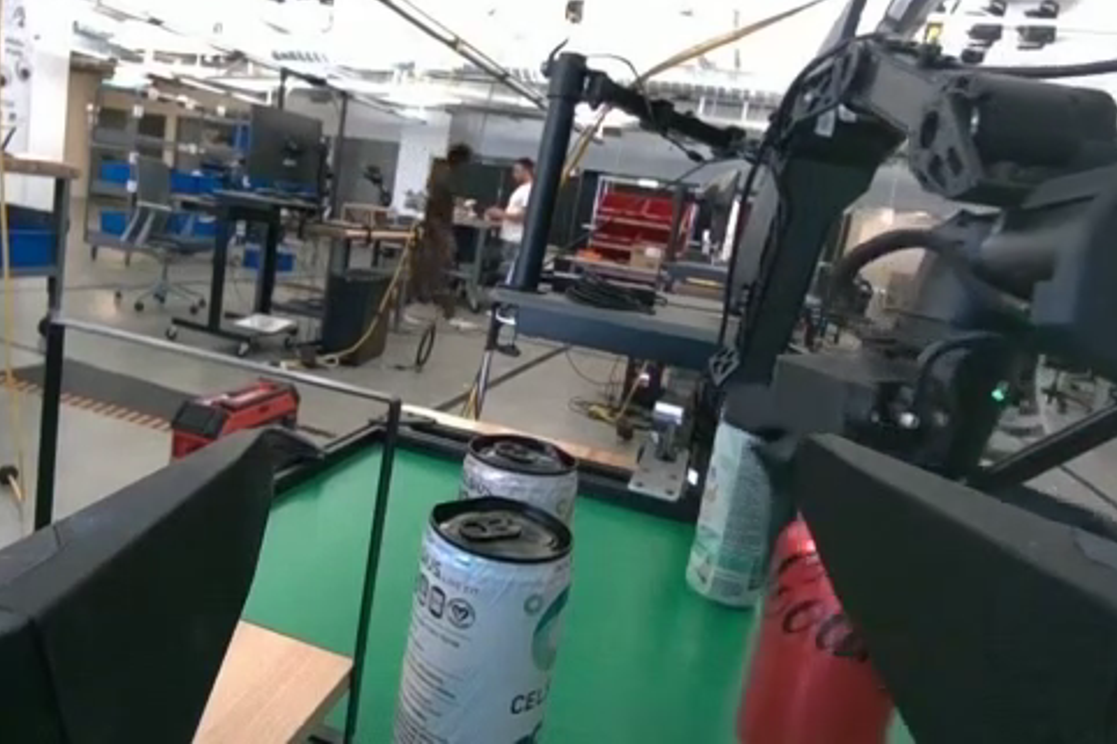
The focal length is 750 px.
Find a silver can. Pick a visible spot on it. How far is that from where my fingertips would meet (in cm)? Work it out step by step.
Where the fingertips would meet: at (539, 466), depth: about 11.0 cm
Silver can: at (497, 545), depth: about 26.3 cm
Ahead = object depth - fingertip depth = 26.3 - 11.0 = 15.3 cm
Right of the fingertips: about -0.1 cm
Down from the fingertips: about 5.5 cm
Total distance = sqrt(ahead^2 + right^2 + down^2) = sqrt(15.3^2 + (-0.1)^2 + 5.5^2) = 16.3 cm
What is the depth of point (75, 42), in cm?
501.3
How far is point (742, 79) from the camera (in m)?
4.310
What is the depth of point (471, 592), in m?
0.256
